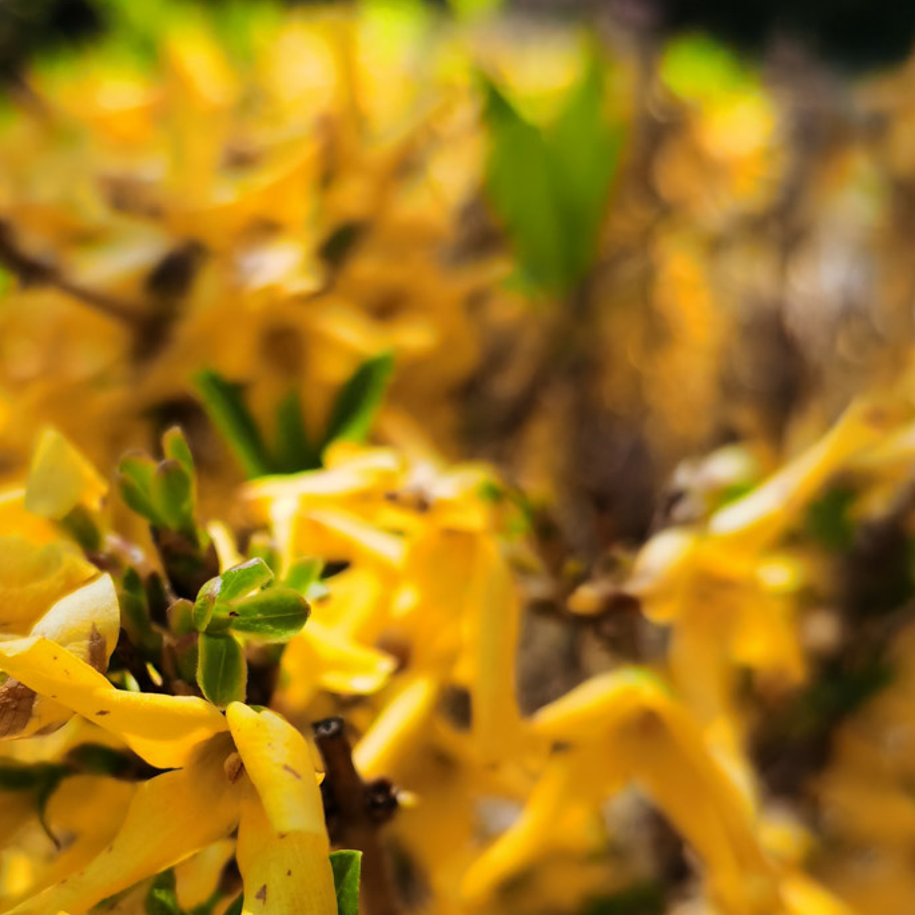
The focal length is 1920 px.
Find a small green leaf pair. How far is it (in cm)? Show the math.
Location: (552, 179)
Edges: (551, 293), (592, 56)
Size in the image = sqrt((592 - 551)^2 + (293 - 56)^2) = 241 px
True size: about 2.8 cm
Distance from the camera = focal length * true size / size in the image = 1920 * 2.8 / 241 = 22.3 cm
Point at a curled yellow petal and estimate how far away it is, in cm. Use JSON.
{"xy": [279, 884], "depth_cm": 11.2}
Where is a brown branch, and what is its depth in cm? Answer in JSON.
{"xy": [376, 906], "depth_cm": 14.5}
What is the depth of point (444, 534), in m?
0.155
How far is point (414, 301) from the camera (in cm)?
22.2
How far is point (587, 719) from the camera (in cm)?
15.8
